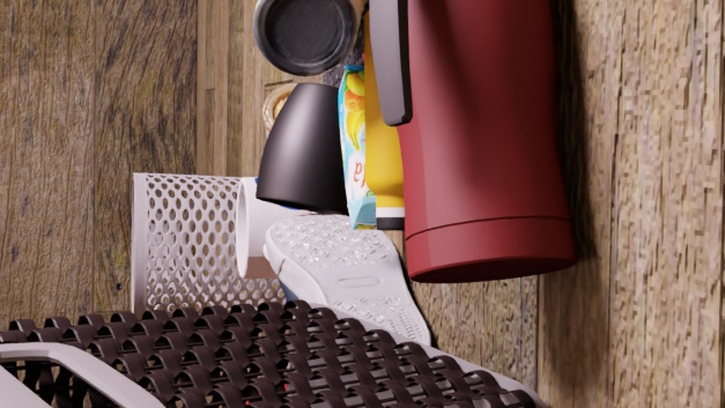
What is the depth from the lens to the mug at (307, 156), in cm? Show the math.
Edge pixels: (301, 82), (301, 209)
Physical size across the view ≈ 10.6 cm
Size in pixels = 209 - 82 = 127 px
Focal length ≈ 1060 px
Distance = focal length · physical size / size in pixels = 1060 · 10.6 / 127 = 88.5 cm
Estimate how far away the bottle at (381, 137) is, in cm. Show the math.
Edge pixels: (370, 25), (378, 229)
Physical size across the view ≈ 13.5 cm
Size in pixels = √((378 - 370)² + (229 - 25)²) = 204 px
Distance = focal length · physical size / size in pixels = 1060 · 13.5 / 204 = 70.1 cm
